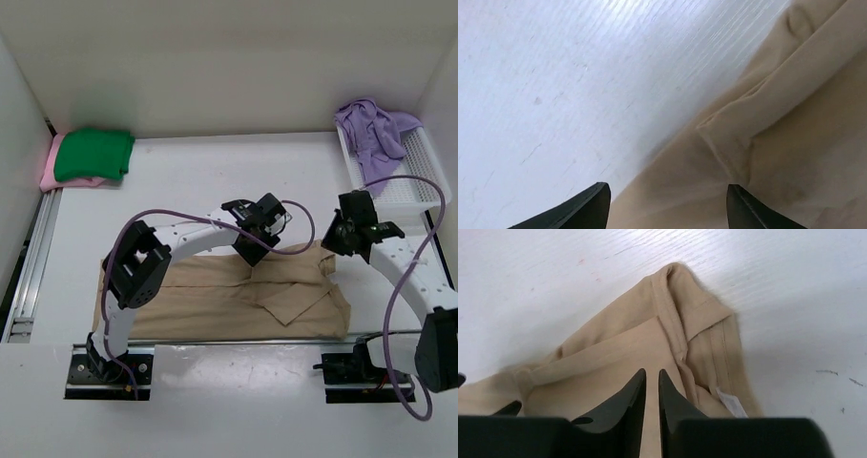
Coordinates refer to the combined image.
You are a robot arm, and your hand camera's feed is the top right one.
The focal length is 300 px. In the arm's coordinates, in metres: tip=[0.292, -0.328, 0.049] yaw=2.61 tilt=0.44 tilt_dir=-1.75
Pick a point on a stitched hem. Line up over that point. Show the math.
Stitched hem: at (732, 150)
Spot straight below the gripper: (674, 168)
Error right in the picture ≈ 0.031 m
Error up in the picture ≈ 0.017 m
Picture right, in the arm's axes = (cos(yaw), sin(yaw)) = (cos(2.61), sin(2.61)) = (-0.862, 0.507)
Picture up, in the arm's axes = (-sin(yaw), cos(yaw)) = (-0.507, -0.862)
Move = error right × picture right + error up × picture up = 0.031 × (-0.862, 0.507) + 0.017 × (-0.507, -0.862) = (-0.035, 0.001) m
Target = tip + move = (0.292, -0.328) + (-0.035, 0.001) = (0.257, -0.327) m
Length of the move = √((-0.035)² + 0.001²) = 0.035 m
Already lined up (within 0.02 m)? 0.035 ≥ 0.02, so no
